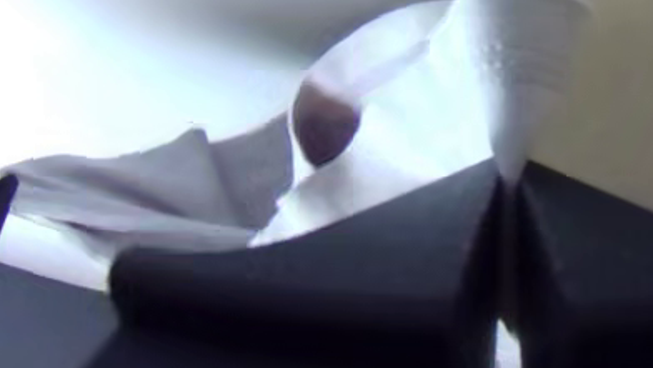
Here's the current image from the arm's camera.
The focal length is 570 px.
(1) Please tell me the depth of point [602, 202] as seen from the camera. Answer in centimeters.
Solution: 6.9cm
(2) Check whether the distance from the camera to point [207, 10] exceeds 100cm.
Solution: No
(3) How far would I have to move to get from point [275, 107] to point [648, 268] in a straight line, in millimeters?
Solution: 651mm
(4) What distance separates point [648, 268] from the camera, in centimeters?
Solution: 4.8cm
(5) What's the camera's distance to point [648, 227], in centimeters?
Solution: 5.8cm
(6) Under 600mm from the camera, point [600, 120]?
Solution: Yes
